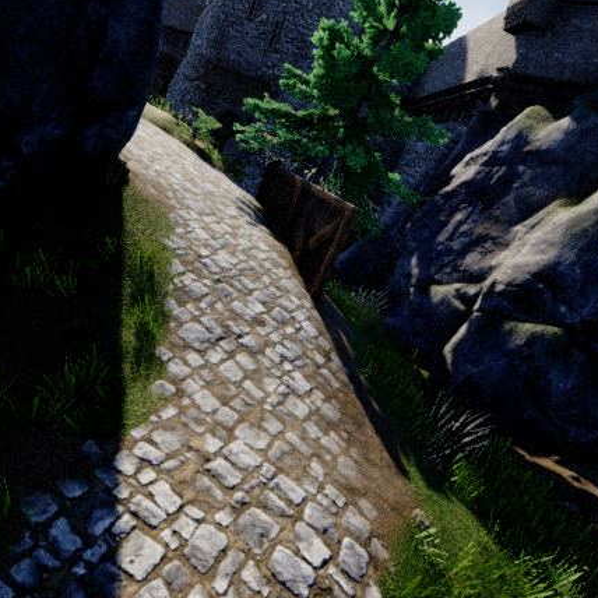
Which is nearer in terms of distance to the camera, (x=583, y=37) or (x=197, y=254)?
(x=197, y=254)

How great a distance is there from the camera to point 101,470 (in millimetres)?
4233

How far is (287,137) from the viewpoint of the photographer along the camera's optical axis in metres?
12.9

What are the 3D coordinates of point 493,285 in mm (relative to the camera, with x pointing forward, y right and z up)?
(11232, 4594, 319)

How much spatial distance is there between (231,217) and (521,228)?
7.35 metres

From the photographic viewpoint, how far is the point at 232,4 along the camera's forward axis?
28228 mm

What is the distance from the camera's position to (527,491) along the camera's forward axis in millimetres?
7902

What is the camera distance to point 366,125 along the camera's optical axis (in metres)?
13.5

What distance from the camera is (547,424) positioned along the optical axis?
389 inches

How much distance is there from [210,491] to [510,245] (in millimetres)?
10234

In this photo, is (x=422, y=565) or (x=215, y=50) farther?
(x=215, y=50)

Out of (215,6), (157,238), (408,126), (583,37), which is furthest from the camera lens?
(215,6)

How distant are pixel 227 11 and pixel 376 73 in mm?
20622

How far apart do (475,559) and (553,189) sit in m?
9.80

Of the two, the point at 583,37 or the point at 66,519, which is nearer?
the point at 66,519

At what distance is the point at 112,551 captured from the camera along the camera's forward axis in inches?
143

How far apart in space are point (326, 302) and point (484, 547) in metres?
5.20

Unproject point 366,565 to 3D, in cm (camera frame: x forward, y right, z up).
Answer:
(452, 64, -263)

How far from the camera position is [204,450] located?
4.86m

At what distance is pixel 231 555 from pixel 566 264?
9.73 m

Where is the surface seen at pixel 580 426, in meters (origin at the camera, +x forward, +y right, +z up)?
(9.82, 5.70, -2.62)

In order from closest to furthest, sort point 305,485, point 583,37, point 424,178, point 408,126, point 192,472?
point 192,472
point 305,485
point 408,126
point 583,37
point 424,178

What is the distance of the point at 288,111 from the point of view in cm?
1354
